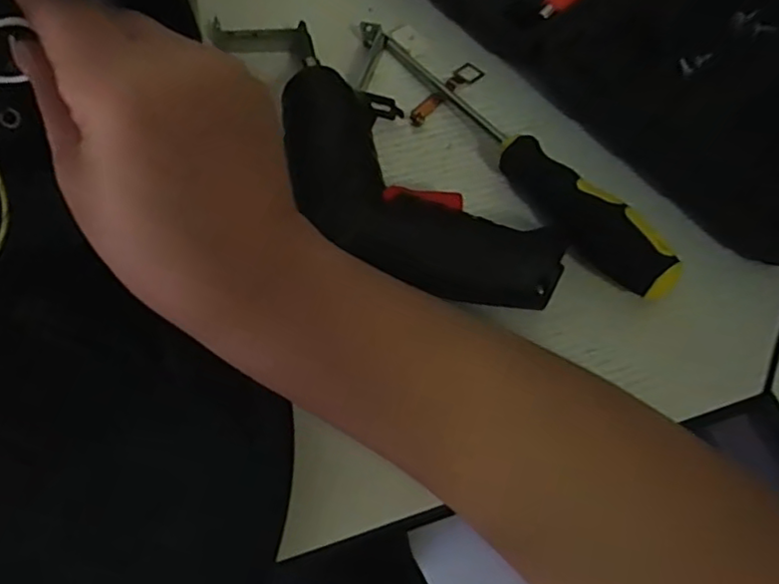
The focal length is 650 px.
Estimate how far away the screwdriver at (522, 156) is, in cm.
33.3
